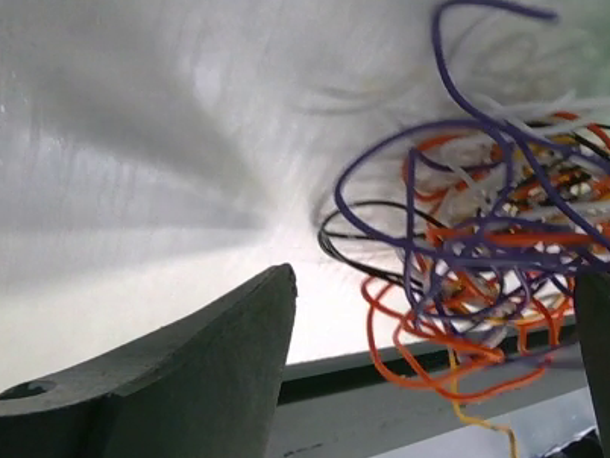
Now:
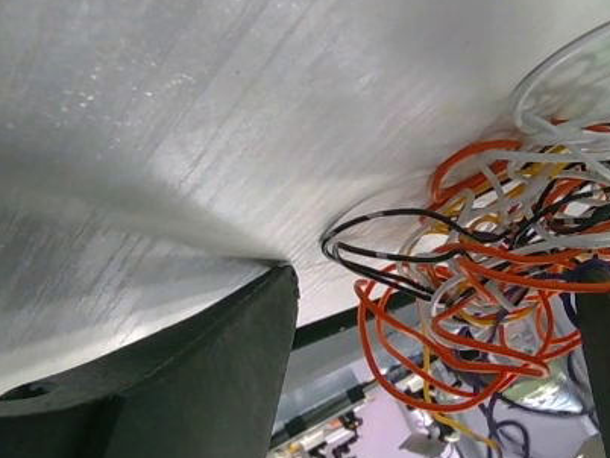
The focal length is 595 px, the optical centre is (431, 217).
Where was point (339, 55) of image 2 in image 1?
[226, 16]
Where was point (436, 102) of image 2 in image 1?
[358, 79]
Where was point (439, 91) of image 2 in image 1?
[355, 67]
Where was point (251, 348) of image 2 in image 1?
on the gripper
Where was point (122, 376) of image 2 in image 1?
on the gripper
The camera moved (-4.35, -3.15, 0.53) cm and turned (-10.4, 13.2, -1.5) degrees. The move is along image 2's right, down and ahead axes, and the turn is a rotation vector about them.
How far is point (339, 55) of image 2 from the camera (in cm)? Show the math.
Match in image 1: (226, 16)
Lens distortion: small
With the camera's turn undone = (226, 16) rotated by (10.4, -13.2, 1.5) degrees = (35, -158)
Parallax in x = 35 - 339 = -304 px
Pixels from centre = 35 - 431 = -396 px
Depth = (focal length * move right - pixels from centre * move ahead) / parallax = (595 * (-4.35) - (-396) * 0.53) / (-304) = (-2588.25 - (-209.88)) / (-304) = -2378.37 / (-304) = 7.8 cm
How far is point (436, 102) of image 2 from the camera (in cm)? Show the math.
Match in image 1: (358, 79)
Lens distortion: small
With the camera's turn undone = (358, 79) rotated by (10.4, -13.2, 1.5) degrees = (208, -58)
Parallax in x = 208 - 436 = -228 px
Pixels from centre = 208 - 431 = -223 px
Depth = (focal length * move right - pixels from centre * move ahead) / parallax = (595 * (-4.35) - (-223) * 0.53) / (-228) = (-2588.25 - (-118.19)) / (-228) = -2470.06 / (-228) = 10.8 cm
